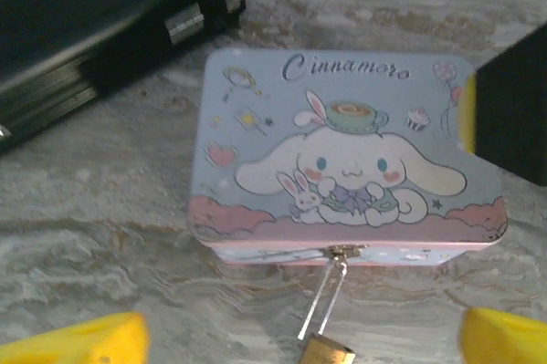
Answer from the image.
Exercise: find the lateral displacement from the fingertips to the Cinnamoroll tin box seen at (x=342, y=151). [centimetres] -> Right 2.4 centimetres.
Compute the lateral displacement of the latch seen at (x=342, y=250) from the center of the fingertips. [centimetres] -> Right 2.4 centimetres.
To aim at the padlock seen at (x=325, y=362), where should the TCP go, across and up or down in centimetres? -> Right 1.5 centimetres, down 11.4 centimetres.
